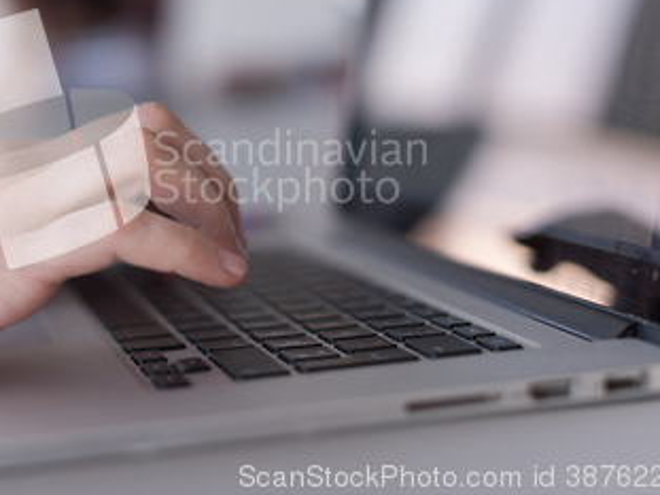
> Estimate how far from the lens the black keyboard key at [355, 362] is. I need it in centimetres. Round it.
Maybe 35 centimetres.
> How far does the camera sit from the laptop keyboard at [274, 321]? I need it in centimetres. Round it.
40 centimetres from the camera.
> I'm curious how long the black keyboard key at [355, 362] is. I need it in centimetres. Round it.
Looks like 3 centimetres.
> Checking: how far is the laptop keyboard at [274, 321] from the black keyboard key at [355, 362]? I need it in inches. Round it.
The distance is about 2 inches.
